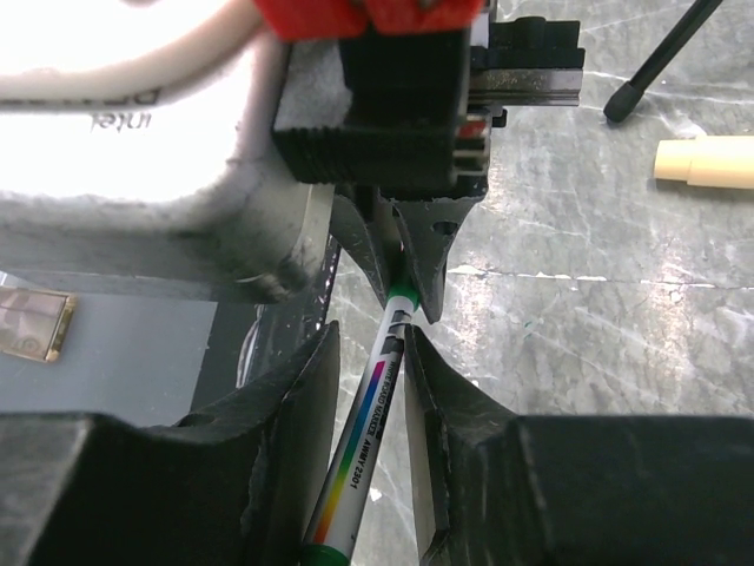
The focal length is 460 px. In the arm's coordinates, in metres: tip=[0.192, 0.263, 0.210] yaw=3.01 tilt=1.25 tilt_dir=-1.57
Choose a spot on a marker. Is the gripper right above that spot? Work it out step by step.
Marker: pixel (336, 519)
Going straight down, the gripper lands at: (369, 338)
Error right in the picture ≈ 0.010 m (as if seen from straight overhead; perspective puts the point's pixel left of the landing spot)
Error up in the picture ≈ -0.047 m
Picture right, in the arm's axes = (cos(yaw), sin(yaw)) = (cos(3.01), sin(3.01)) = (-0.991, 0.131)
Picture up, in the arm's axes = (-sin(yaw), cos(yaw)) = (-0.131, -0.991)
Move = error right × picture right + error up × picture up = 0.010 × (-0.991, 0.131) + (-0.047) × (-0.131, -0.991) = (-0.004, 0.048) m
Target = tip + move = (0.192, 0.263) + (-0.004, 0.048) = (0.188, 0.311) m
Distance to move = √((-0.004)² + 0.048²) = 0.048 m
Lined up (within 0.02 m)? 0.048 ≥ 0.02, so no
